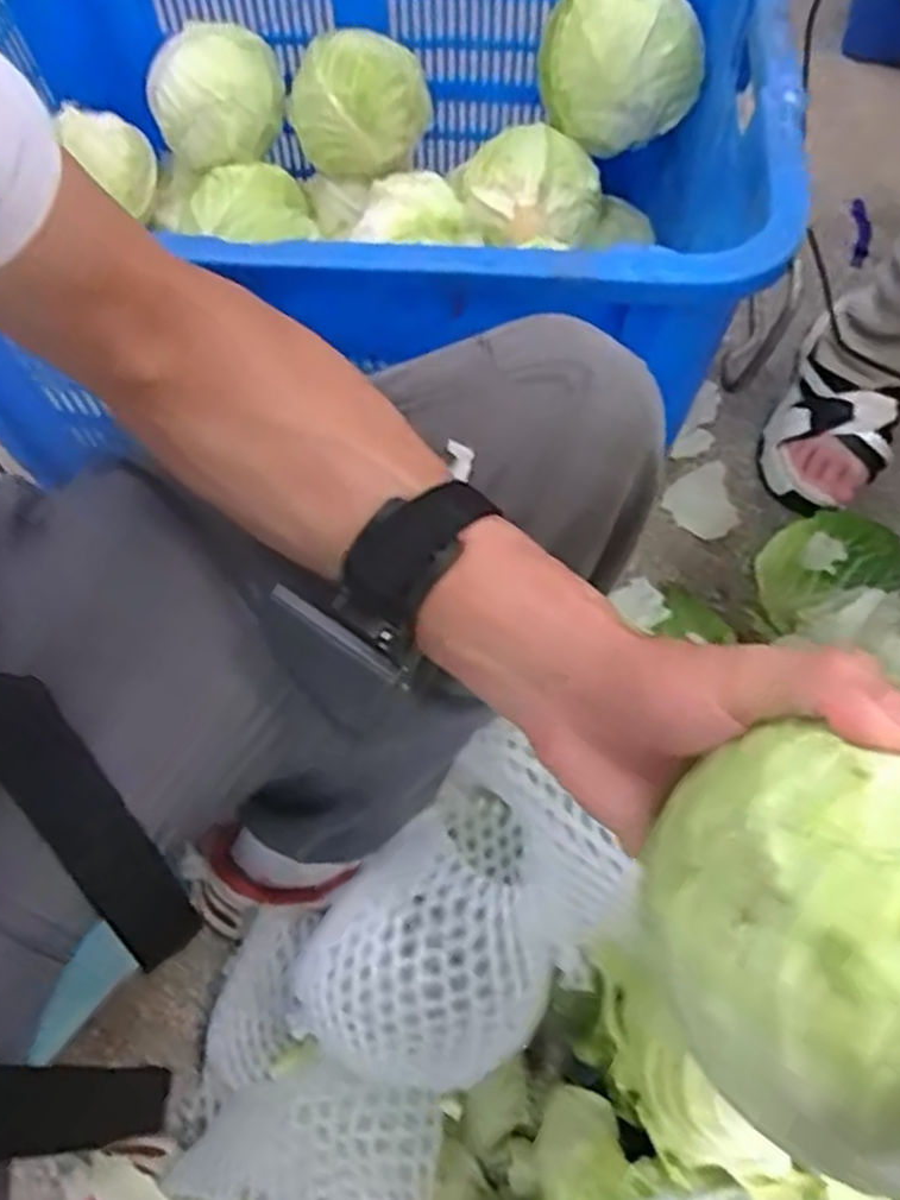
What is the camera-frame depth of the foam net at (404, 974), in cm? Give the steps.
Opposite edges: (507, 883), (348, 1067)
True span across the line of sight: about 13.8 cm
Span in the image = sqrt((507 - 348)^2 + (1067 - 883)^2) = 243 px
Focal length: about 920 px
Distance = focal length * true span / span in the image = 920 * 13.8 / 243 = 52.2 cm
